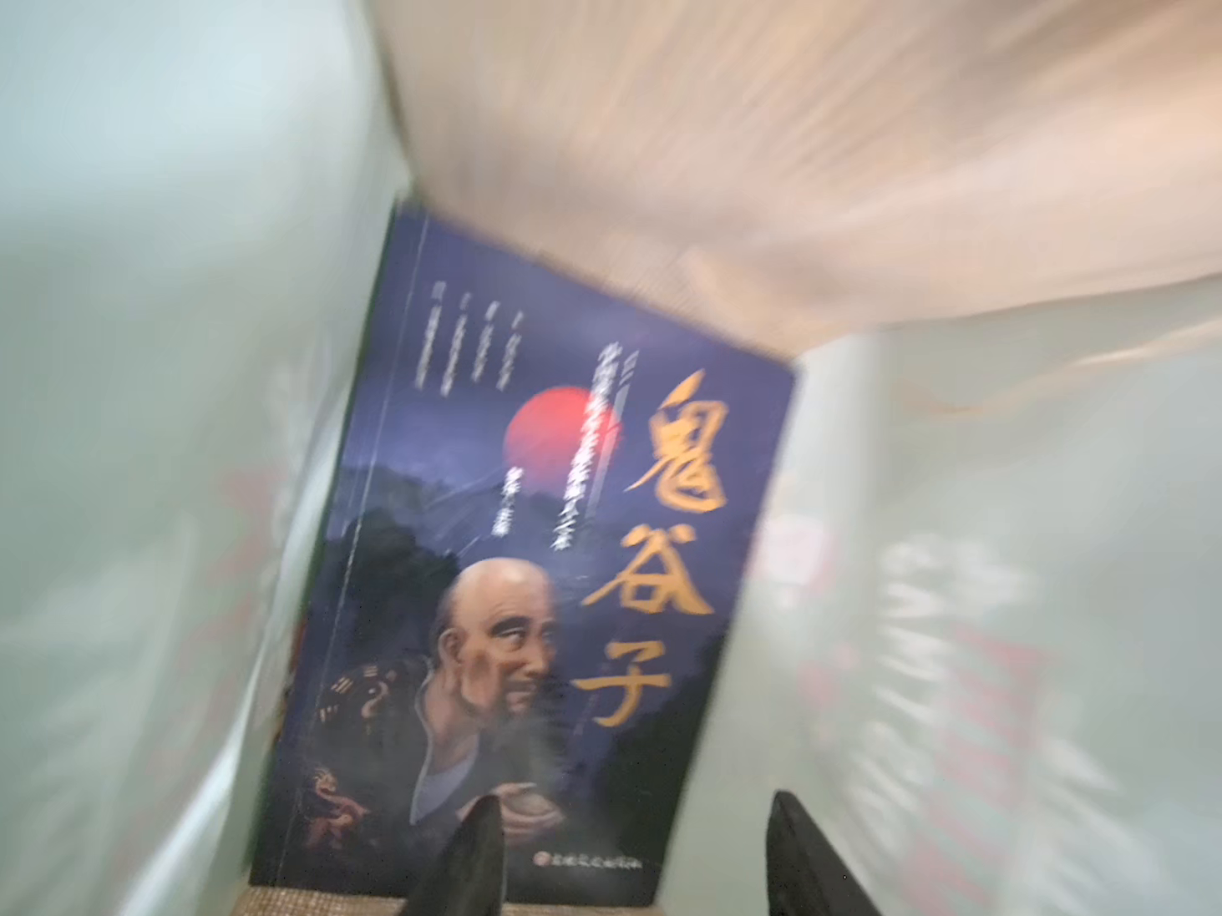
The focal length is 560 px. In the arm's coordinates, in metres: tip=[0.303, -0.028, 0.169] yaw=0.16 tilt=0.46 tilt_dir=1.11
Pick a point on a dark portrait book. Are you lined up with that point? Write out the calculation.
Dark portrait book: pixel (527, 564)
Going straight down, the gripper lands at: (547, 617)
Offset right in the image ≈ -0.007 m
Offset up in the image ≈ 0.018 m
Image right, in the arm's axes = (cos(yaw), sin(yaw)) = (cos(0.16), sin(0.16)) = (0.987, 0.159)
Image up, in the arm's axes = (-sin(yaw), cos(yaw)) = (-0.159, 0.987)
Move = offset right × image right + offset up × image up = -0.007 × (0.987, 0.159) + 0.018 × (-0.159, 0.987) = (-0.010, 0.017) m
Goal = tip + move = (0.303, -0.028) + (-0.010, 0.017) = (0.293, -0.011) m
Length of the move = √((-0.010)² + 0.017²) = 0.01972 m
Lined up (within 0.02 m)? 0.01972 < 0.02, so yes
